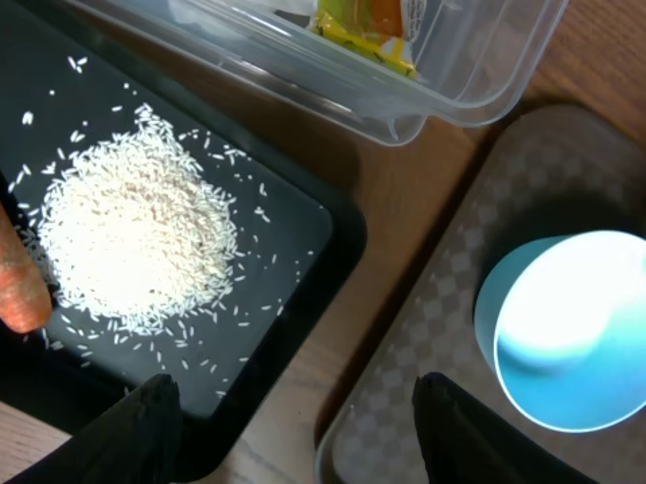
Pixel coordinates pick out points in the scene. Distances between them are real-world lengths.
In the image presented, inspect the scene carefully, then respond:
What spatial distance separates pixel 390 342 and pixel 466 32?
0.617 ft

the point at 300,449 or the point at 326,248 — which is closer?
the point at 326,248

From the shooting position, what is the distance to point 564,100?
284mm

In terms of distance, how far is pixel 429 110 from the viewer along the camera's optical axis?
16.9 centimetres

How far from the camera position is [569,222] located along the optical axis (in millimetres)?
296

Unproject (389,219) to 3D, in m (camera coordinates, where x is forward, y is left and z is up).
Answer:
(0.277, -0.041, 0.014)

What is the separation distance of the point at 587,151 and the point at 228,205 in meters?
0.23

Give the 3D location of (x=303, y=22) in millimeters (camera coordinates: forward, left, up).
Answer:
(217, 10, 110)

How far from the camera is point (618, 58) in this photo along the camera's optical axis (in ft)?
0.94

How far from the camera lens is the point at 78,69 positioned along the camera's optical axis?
0.754 feet

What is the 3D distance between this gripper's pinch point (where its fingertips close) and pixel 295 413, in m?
0.21

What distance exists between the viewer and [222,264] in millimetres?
260

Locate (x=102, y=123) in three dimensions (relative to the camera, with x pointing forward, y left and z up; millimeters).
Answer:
(236, 123, 67)

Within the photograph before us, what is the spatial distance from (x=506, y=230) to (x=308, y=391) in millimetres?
166

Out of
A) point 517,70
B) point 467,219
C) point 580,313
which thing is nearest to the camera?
point 517,70

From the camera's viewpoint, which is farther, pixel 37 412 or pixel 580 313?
pixel 580 313

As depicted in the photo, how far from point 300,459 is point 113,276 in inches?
6.86

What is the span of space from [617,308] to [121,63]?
1.111 ft

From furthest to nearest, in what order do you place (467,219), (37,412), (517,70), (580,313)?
(580,313)
(467,219)
(37,412)
(517,70)

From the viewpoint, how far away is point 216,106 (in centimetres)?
24.6

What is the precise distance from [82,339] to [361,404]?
7.13 inches

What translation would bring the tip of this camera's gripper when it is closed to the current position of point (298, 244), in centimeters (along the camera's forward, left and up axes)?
(17.2, 0.8, 3.3)

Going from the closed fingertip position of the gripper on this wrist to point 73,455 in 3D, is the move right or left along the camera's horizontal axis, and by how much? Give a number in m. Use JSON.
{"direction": "left", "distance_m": 0.027}

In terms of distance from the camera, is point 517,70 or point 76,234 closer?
point 517,70

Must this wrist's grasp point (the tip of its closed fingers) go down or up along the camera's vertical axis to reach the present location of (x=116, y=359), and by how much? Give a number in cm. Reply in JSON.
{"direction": "down", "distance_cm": 3.8}

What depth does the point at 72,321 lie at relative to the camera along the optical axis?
0.820 ft

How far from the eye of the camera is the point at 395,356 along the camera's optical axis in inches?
11.44
